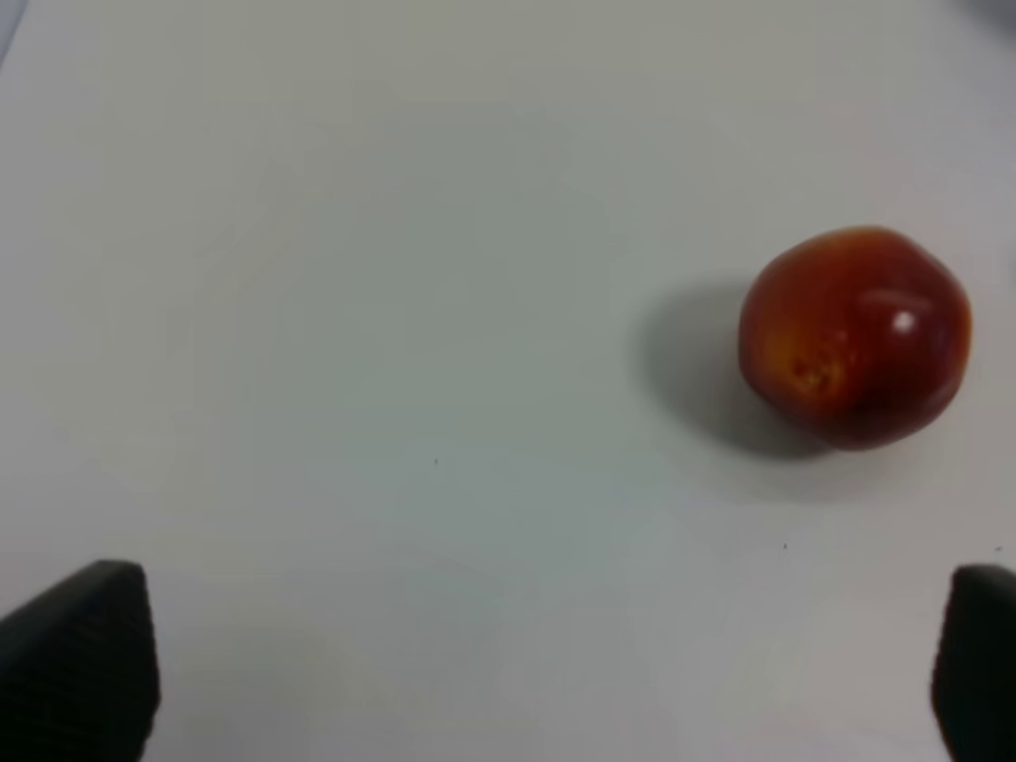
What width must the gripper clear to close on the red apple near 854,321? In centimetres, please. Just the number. 7.5
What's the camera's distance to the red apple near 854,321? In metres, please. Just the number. 0.308
